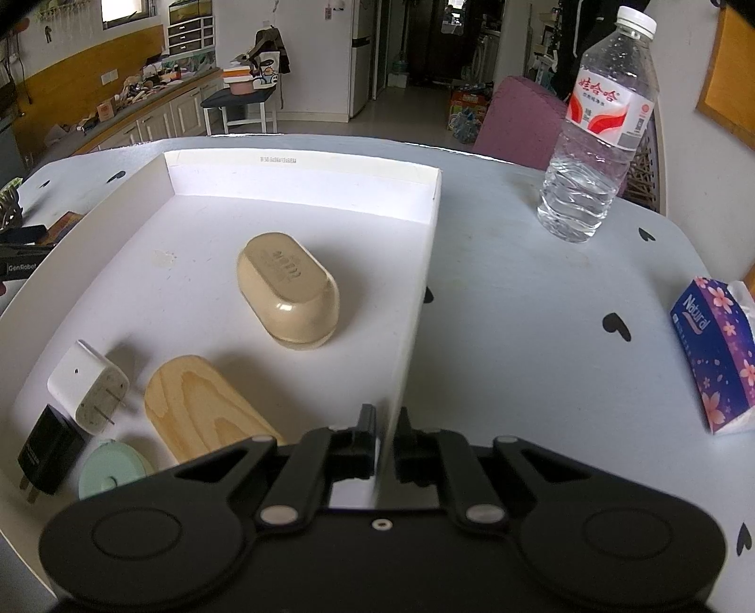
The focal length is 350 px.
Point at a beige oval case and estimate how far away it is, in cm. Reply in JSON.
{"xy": [289, 290], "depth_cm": 16.2}
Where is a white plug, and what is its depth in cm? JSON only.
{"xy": [88, 384], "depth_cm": 13.1}
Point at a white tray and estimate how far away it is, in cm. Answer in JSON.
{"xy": [140, 282], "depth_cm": 21.2}
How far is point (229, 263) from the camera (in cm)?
22.7
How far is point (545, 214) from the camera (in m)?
0.280
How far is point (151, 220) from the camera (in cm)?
26.0
